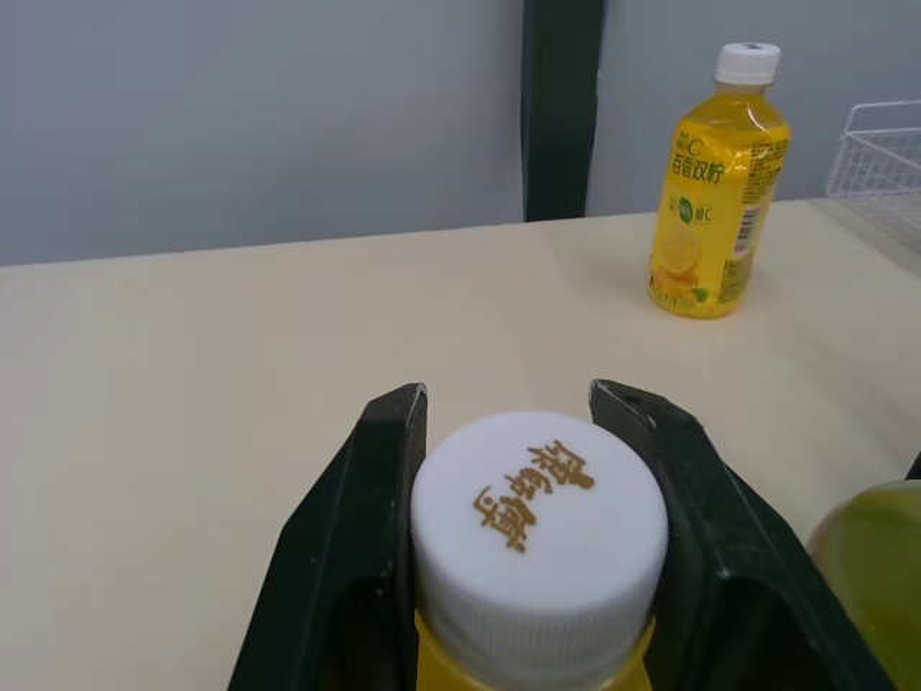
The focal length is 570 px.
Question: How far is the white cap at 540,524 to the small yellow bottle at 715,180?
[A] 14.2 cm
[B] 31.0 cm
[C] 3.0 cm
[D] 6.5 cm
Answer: B

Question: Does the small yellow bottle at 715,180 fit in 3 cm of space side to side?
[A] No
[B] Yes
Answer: A

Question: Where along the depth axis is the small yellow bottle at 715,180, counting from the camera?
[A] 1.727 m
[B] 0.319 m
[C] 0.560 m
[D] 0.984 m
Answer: B

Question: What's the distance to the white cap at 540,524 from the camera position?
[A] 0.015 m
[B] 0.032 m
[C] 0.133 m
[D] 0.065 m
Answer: D

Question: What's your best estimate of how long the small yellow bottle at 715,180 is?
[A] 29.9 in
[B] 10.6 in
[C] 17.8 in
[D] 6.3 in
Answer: D

